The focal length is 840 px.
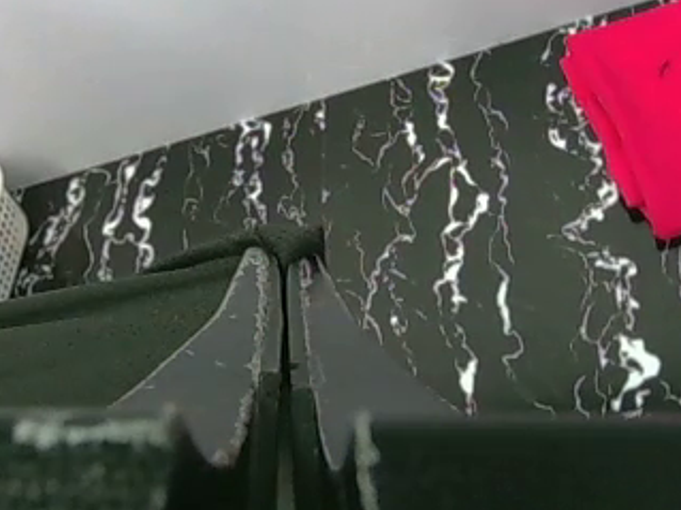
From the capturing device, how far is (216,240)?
0.85 m

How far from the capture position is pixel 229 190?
879 mm

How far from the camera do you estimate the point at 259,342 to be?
0.10m

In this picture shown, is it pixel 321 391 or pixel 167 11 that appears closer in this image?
pixel 321 391

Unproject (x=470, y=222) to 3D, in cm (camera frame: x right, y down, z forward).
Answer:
(11.3, -2.9, 74.1)

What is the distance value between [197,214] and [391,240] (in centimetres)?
22.9

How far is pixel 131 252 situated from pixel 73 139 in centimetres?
16.5

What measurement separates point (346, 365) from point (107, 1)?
0.76 m

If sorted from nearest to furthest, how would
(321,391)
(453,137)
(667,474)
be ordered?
1. (667,474)
2. (321,391)
3. (453,137)

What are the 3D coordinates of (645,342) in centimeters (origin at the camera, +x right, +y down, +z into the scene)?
(22.1, 6.2, 63.0)

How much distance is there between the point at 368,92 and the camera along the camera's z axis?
0.87 meters

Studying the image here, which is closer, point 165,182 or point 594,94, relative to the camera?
point 594,94

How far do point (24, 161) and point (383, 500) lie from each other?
1.03 metres

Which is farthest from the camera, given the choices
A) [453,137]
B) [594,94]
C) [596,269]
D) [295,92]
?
[295,92]

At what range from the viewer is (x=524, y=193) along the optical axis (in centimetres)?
73.6

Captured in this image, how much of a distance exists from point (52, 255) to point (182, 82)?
254mm

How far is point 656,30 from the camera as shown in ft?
2.43

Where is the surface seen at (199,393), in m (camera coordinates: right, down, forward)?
(-0.014, 0.014, 0.087)

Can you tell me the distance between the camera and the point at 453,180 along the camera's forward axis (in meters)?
0.77

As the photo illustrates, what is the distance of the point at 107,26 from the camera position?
2.619ft

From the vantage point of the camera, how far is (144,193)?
930 mm

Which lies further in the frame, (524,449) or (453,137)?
(453,137)

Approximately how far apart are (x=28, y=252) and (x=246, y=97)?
0.32m
